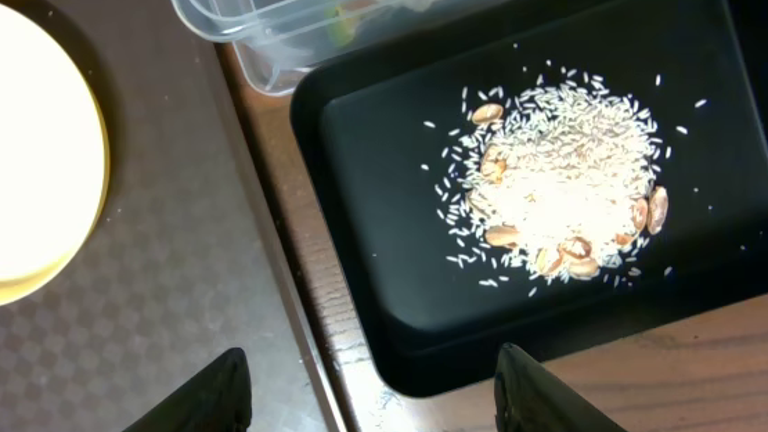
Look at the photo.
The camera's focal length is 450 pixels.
On which side, left or right, of the fingers is the black tray at (382,319)?
(a) left
(b) right
b
What forward advance puts the fingertips level with the black tray at (382,319)?
(a) 40.7 cm
(b) 25.4 cm
(c) 15.9 cm
c
